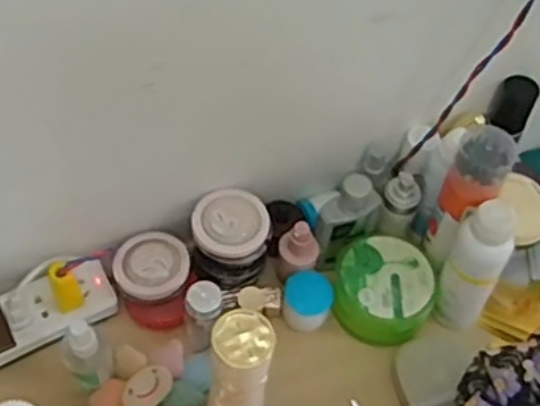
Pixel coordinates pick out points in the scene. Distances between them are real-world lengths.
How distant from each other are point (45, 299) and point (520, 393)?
431 mm

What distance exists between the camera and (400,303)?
0.701 meters

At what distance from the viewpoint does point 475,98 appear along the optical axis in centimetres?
73.8

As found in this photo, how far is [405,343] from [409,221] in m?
0.124

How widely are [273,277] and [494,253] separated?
220mm

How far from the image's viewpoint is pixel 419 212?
2.505 feet

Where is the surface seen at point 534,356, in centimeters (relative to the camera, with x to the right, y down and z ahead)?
(22.1, 12.8, 62.4)

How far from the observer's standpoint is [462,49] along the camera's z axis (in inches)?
26.45

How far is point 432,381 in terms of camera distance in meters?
0.695

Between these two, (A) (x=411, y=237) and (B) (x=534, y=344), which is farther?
(A) (x=411, y=237)

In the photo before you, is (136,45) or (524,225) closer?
(136,45)

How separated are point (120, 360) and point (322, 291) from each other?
201mm

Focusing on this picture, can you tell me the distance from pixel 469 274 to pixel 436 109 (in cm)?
16.7

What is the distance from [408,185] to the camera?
2.396 feet

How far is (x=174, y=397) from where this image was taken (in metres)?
0.670

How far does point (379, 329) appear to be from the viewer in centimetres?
71.1

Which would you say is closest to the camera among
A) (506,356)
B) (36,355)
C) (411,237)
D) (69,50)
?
(69,50)

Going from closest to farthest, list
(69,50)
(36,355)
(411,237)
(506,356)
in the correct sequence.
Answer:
(69,50) → (506,356) → (36,355) → (411,237)

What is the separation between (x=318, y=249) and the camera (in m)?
0.729

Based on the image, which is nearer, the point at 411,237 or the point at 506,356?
the point at 506,356

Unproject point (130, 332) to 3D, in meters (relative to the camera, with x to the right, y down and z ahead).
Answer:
(-0.135, 0.125, 0.714)

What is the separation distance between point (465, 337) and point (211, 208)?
0.279 metres

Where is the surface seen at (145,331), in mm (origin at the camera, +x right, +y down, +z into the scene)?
(-120, 124, 715)
